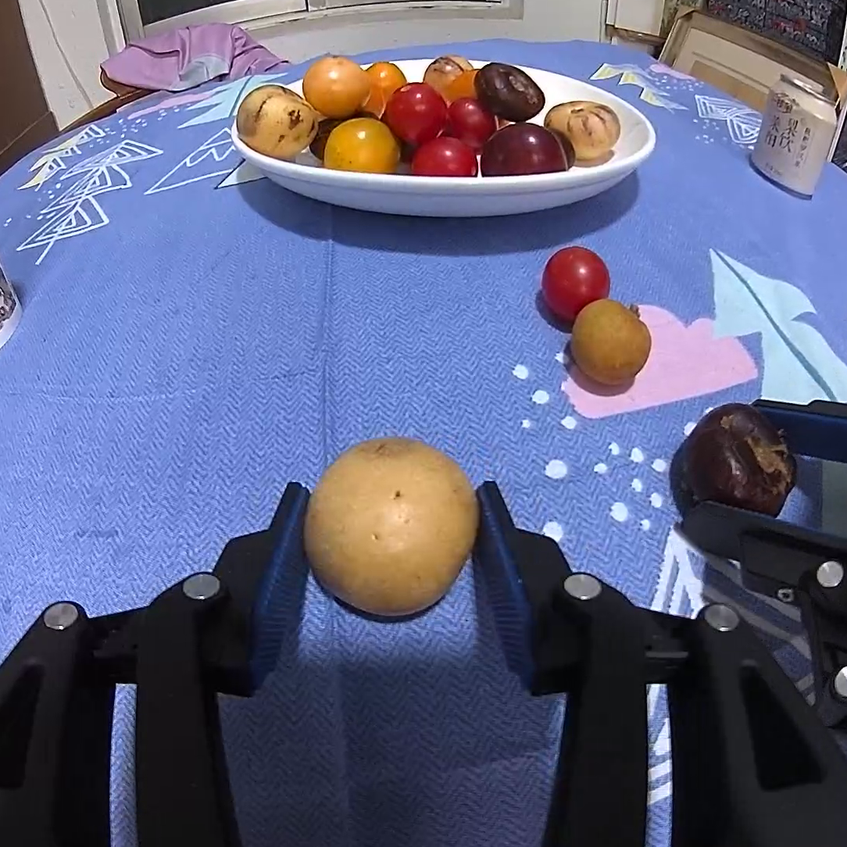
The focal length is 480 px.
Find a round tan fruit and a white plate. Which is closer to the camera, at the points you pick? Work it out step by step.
Round tan fruit: at (394, 513), depth ≈ 9.9 cm
White plate: at (381, 193), depth ≈ 18.7 cm
Compare the depths: 9.9 < 18.7
Closer to the camera: round tan fruit
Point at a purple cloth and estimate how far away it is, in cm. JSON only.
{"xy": [182, 58], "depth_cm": 79.7}
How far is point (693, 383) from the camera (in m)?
0.154
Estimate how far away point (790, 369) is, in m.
0.153
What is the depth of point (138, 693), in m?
0.050
